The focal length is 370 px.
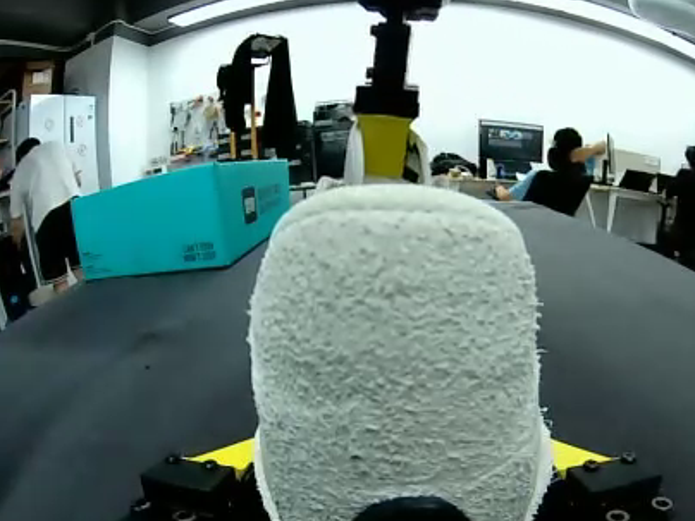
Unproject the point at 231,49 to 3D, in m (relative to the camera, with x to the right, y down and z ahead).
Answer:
(-1.192, -2.064, 2.991)

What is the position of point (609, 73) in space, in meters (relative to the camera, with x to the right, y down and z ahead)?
(2.477, -1.998, 2.573)

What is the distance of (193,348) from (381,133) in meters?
0.209

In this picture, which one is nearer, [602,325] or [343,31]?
[602,325]

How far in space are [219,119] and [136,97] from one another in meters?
1.015

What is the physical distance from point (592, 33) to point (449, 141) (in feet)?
6.607

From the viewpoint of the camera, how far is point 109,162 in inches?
108.19

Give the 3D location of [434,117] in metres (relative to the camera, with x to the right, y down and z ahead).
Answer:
(0.719, -1.272, 2.966)

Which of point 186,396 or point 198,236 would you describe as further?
point 198,236

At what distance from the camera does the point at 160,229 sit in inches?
18.43

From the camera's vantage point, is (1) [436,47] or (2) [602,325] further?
(1) [436,47]

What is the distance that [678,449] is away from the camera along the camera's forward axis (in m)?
0.103

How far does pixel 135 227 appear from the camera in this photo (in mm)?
471

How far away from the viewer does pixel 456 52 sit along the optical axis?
278.7 centimetres

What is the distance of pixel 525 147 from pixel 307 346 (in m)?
3.316

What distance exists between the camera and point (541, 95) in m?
2.773

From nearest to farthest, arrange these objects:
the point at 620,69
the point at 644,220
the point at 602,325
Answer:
the point at 602,325
the point at 620,69
the point at 644,220

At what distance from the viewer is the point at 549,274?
1.195 feet

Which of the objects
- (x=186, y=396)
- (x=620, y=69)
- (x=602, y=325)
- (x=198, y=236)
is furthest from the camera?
(x=620, y=69)

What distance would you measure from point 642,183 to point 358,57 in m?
2.804

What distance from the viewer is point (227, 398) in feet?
0.650

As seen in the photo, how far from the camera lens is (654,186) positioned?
2495 mm

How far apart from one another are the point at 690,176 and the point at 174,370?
10.811 ft
